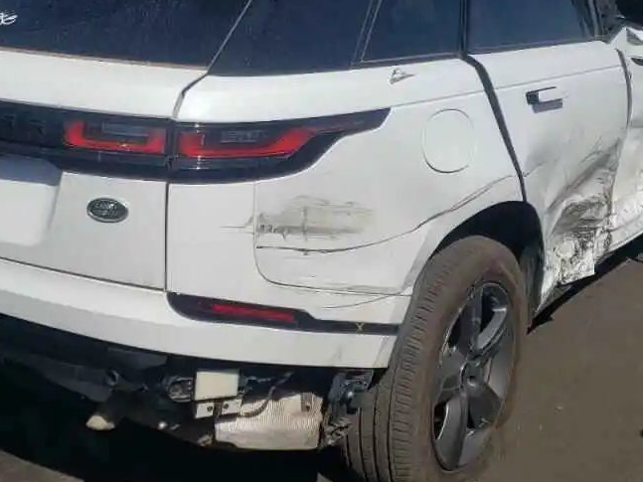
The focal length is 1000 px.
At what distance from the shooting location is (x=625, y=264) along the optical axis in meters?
5.94

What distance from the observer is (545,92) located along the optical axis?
3613 millimetres

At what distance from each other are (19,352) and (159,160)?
792 mm

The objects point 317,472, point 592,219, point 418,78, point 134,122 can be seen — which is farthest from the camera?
point 592,219

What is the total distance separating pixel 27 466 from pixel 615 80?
280 centimetres

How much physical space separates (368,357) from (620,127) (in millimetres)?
2074

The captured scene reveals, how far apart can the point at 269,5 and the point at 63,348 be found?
3.63 ft

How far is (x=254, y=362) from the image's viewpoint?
2.67 metres

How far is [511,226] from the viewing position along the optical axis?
12.0 ft

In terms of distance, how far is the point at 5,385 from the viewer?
4.08 m

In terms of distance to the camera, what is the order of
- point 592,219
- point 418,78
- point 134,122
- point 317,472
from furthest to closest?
1. point 592,219
2. point 317,472
3. point 418,78
4. point 134,122

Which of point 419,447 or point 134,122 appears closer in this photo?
point 134,122

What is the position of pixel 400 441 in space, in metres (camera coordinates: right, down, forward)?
(0.24, 0.61, 3.09)

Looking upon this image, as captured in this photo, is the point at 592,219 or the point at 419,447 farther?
the point at 592,219

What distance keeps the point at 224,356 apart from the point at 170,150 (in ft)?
1.83

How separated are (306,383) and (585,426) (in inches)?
61.7

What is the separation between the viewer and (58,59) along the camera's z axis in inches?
107

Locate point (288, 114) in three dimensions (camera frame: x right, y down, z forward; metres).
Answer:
(-0.09, -0.33, 2.57)

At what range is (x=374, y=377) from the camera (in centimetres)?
301

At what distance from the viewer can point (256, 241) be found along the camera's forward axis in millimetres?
2587

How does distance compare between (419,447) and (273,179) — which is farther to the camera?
(419,447)

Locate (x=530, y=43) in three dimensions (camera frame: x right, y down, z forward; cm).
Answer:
(79, -75, 375)

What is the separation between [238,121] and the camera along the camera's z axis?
251cm
